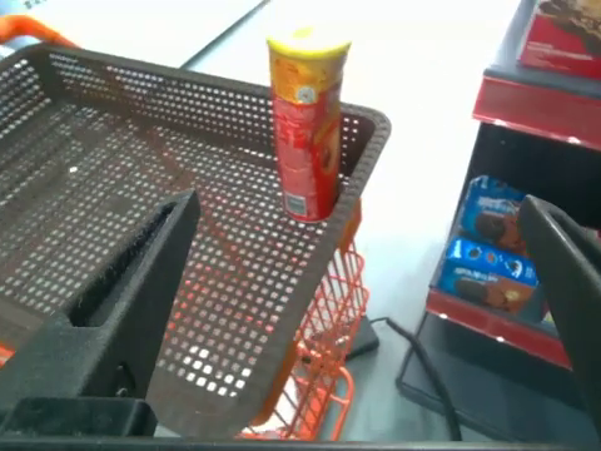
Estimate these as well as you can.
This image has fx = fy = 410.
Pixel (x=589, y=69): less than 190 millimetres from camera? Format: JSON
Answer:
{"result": false}
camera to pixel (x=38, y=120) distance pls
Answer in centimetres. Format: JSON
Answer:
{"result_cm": 53.1}
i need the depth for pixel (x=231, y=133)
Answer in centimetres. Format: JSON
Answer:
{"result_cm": 46.8}
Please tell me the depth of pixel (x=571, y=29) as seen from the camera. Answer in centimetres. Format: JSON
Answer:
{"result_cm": 28.9}
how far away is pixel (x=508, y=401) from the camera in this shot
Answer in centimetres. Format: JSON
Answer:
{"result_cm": 78.9}
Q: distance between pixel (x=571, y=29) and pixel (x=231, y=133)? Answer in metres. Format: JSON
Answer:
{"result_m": 0.331}
